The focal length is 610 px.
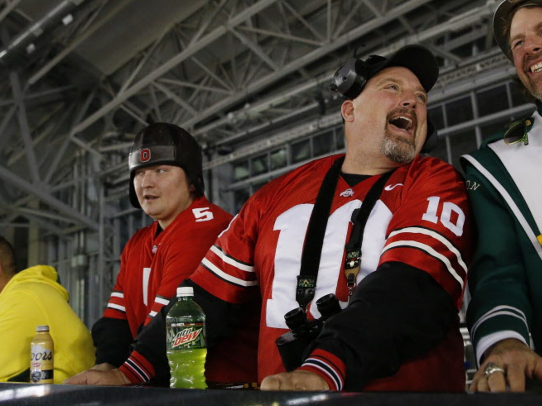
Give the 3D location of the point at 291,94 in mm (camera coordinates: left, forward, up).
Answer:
(-310, 9241, 1659)

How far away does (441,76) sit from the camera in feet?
26.9

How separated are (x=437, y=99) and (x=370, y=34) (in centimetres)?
155

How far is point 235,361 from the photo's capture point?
2.19 m

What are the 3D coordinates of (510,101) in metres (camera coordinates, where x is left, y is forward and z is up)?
(-3.29, 8.04, 1.40)

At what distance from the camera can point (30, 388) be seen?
151 centimetres

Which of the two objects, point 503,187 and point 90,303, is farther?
point 90,303

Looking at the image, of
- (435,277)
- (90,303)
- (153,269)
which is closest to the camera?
(435,277)

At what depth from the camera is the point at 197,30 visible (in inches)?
376

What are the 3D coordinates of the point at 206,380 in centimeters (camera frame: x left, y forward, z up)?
(22, 218, -62)

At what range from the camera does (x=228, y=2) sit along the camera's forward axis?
8.89 m

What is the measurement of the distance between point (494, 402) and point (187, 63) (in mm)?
10668

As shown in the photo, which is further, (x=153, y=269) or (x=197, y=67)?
(x=197, y=67)

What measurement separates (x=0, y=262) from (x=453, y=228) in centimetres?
255

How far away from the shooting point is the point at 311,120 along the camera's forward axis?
35.0ft

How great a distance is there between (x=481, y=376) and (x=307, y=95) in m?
8.89

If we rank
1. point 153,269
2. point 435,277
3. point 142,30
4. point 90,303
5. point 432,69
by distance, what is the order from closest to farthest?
point 435,277, point 432,69, point 153,269, point 142,30, point 90,303

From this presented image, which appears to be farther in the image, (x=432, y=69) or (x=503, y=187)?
(x=432, y=69)

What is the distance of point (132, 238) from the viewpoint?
3033 millimetres

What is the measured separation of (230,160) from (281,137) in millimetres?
1362

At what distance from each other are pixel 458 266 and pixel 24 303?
182 centimetres

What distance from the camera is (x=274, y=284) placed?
5.85 feet

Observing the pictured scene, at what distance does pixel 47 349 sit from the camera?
2205 mm
